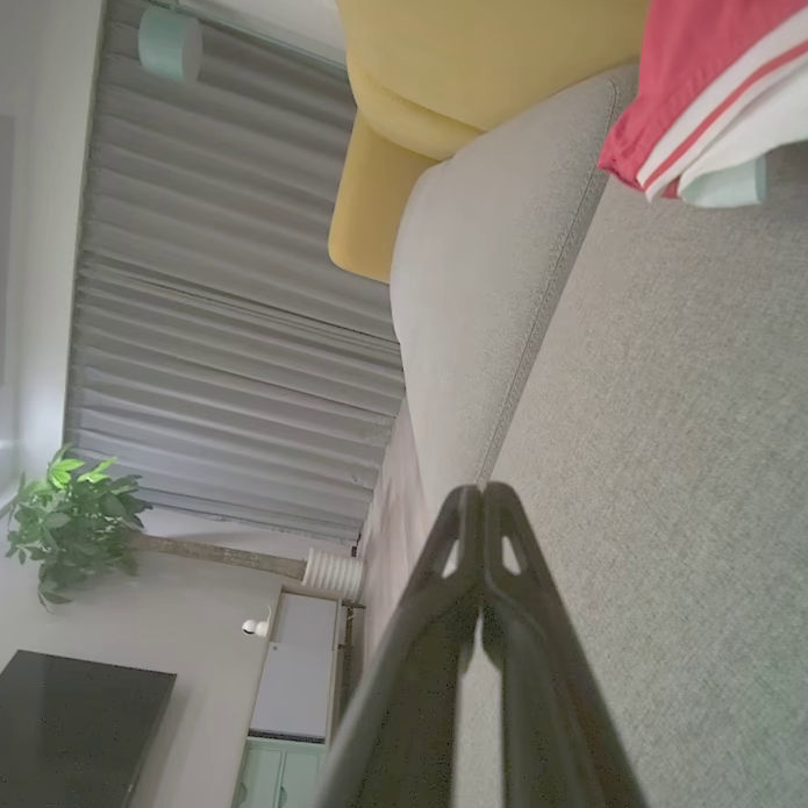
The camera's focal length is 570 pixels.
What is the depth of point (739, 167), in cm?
15.4
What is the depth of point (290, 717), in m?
2.431
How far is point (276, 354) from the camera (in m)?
3.639
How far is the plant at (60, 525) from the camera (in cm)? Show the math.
Physical span ≈ 68.8 cm
Endpoints: (11, 546), (134, 495)
Apparent span = √((134 - 11)² + (546 - 495)²) = 133 px
Distance from the camera = focal length × physical span / apparent span = 570 × 68.8 / 133 = 294.9 cm
